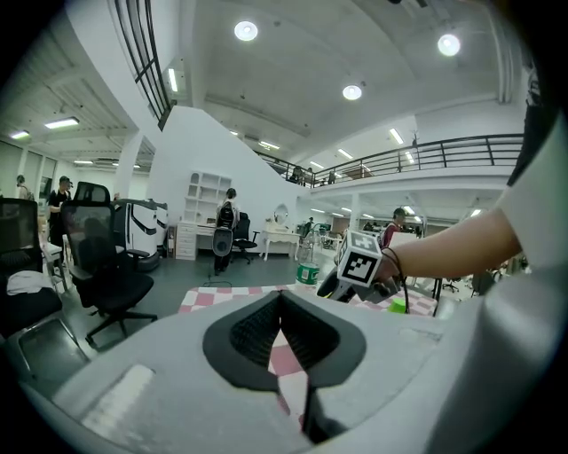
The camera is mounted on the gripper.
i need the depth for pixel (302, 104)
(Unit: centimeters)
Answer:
Approximately 426.8 cm.
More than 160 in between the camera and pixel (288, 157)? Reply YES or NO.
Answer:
YES
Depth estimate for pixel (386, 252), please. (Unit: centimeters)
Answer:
That's 22.8 cm.
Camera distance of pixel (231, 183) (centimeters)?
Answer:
Pixel (231, 183) sits about 302.7 cm away.
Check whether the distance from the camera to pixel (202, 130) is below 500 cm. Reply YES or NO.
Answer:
YES
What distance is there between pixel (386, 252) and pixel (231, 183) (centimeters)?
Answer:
roughly 328.8 cm
